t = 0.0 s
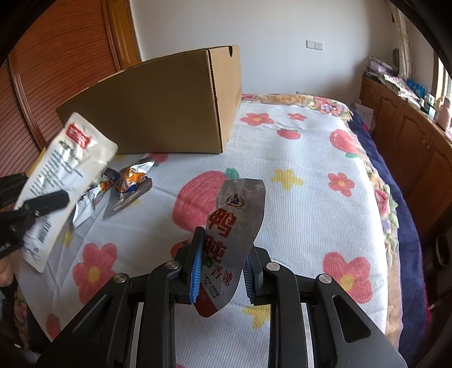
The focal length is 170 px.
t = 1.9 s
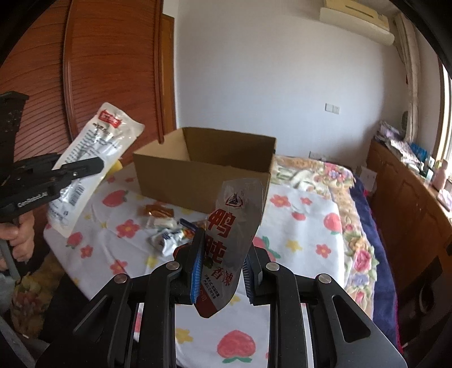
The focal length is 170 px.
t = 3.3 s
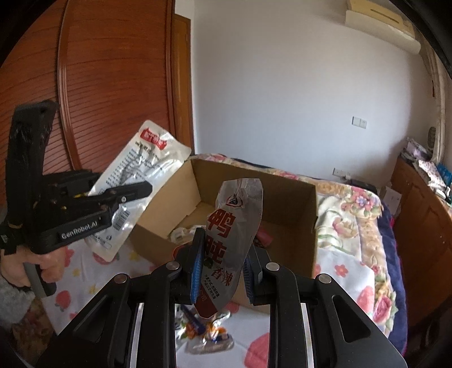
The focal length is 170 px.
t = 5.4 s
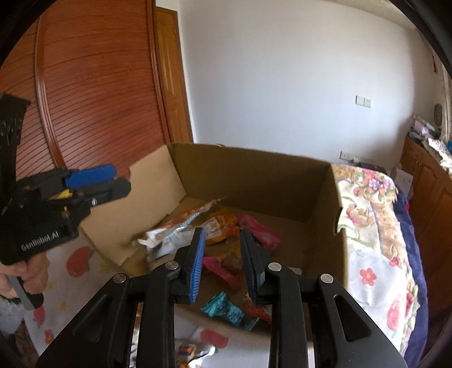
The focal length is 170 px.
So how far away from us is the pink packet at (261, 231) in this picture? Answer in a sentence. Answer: The estimated depth of the pink packet at (261, 231) from the camera is 0.241 m.
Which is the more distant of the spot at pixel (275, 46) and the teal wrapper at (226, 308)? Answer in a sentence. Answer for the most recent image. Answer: For the spot at pixel (275, 46) versus the teal wrapper at (226, 308), the deeper object is the spot at pixel (275, 46).
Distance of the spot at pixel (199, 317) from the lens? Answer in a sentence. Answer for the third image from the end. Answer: The camera is separated from the spot at pixel (199, 317) by 0.189 m.
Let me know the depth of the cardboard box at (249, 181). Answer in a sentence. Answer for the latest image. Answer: The z-distance from the camera to the cardboard box at (249, 181) is 0.289 m.
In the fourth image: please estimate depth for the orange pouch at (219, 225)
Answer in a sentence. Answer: The distance from the camera to the orange pouch at (219, 225) comes out to 0.278 m.
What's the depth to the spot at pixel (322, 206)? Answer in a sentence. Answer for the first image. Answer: The spot at pixel (322, 206) has a depth from the camera of 0.139 m.
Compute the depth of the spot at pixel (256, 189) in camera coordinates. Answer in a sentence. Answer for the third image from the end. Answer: The range from the camera to the spot at pixel (256, 189) is 0.096 m.
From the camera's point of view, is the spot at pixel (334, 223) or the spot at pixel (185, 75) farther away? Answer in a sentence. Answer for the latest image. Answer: Comparing how far the spot at pixel (185, 75) and the spot at pixel (334, 223) are from the camera, the farther is the spot at pixel (185, 75).
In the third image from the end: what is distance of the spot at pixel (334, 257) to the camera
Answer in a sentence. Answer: The scene depth at the spot at pixel (334, 257) is 0.262 m.
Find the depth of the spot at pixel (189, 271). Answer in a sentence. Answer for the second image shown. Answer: From the lens, the spot at pixel (189, 271) is about 0.073 m away.
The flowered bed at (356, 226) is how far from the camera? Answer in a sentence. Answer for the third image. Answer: Judging by eye, the flowered bed at (356, 226) is 0.683 m from the camera.
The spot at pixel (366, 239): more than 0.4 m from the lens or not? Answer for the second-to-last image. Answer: yep
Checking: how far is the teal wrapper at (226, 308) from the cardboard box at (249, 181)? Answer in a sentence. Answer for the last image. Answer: The estimated distance from the cardboard box at (249, 181) to the teal wrapper at (226, 308) is 0.198 m.
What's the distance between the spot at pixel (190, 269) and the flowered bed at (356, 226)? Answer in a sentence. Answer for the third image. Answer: The distance from the spot at pixel (190, 269) to the flowered bed at (356, 226) is 0.949 m.
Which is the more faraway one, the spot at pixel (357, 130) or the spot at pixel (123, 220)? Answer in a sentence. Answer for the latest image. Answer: Between the spot at pixel (357, 130) and the spot at pixel (123, 220), the greater distance from the camera belongs to the spot at pixel (357, 130).
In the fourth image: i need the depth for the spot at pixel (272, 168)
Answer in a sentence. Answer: The z-distance from the camera to the spot at pixel (272, 168) is 0.259 m.
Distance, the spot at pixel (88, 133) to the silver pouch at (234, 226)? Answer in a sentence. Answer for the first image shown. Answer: A straight line from the spot at pixel (88, 133) to the silver pouch at (234, 226) would be 0.163 m long.
